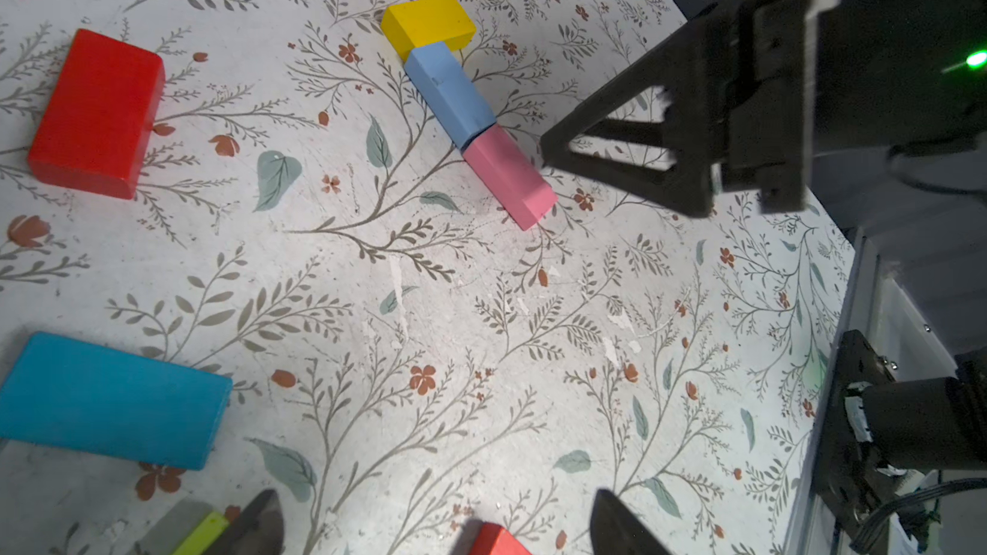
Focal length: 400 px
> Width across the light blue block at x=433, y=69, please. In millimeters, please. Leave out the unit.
31
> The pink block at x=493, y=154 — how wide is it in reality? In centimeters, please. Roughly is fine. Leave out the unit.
3
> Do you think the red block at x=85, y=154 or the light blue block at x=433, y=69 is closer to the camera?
red block
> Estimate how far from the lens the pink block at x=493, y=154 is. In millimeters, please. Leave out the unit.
244
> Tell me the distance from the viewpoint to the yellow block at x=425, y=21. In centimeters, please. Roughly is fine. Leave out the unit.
26
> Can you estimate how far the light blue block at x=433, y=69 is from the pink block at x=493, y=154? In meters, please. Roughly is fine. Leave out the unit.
0.06
